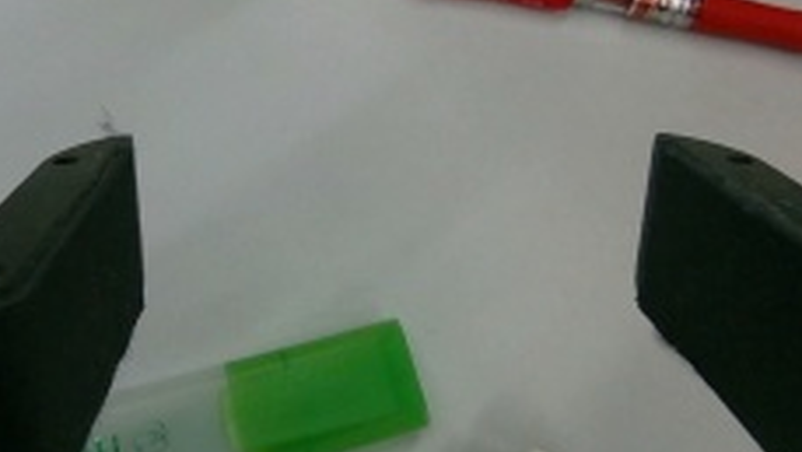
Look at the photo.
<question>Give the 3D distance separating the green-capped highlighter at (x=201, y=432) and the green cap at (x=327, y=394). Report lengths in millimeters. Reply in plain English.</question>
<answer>approx 27 mm</answer>
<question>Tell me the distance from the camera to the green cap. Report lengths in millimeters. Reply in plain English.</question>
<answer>About 158 mm from the camera.</answer>
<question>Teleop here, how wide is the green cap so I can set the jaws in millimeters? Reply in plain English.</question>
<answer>Around 22 mm, I'd say.</answer>
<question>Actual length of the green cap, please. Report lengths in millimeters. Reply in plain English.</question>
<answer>40 mm end to end.</answer>
